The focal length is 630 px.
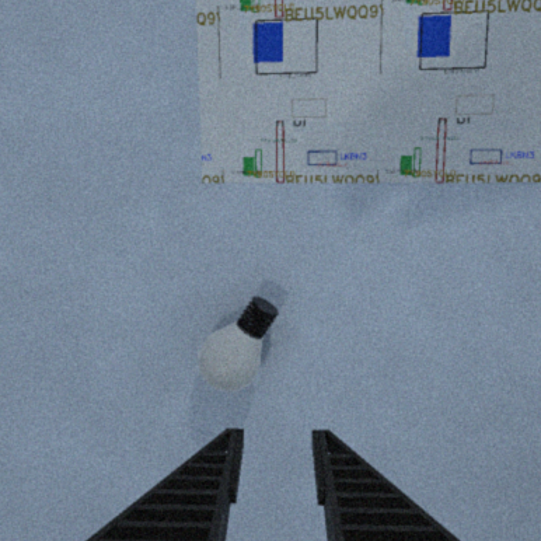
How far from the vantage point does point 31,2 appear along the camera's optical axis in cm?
28.0

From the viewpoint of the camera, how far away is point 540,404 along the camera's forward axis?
0.904 feet

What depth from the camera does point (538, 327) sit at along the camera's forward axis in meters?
0.270

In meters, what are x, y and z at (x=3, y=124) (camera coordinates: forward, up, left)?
(0.292, 0.067, 0.123)

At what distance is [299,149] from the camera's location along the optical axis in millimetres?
272

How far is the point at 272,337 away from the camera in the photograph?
290 mm

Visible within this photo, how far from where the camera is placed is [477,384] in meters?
0.279

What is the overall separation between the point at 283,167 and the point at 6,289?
0.489 feet

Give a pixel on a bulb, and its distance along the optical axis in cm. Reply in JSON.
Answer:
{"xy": [237, 348], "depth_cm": 26.8}

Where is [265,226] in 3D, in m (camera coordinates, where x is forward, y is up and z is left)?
(0.281, 0.020, 0.002)

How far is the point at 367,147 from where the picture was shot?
267mm

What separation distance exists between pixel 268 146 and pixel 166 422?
0.466 feet

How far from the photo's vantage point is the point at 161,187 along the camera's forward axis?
285 millimetres
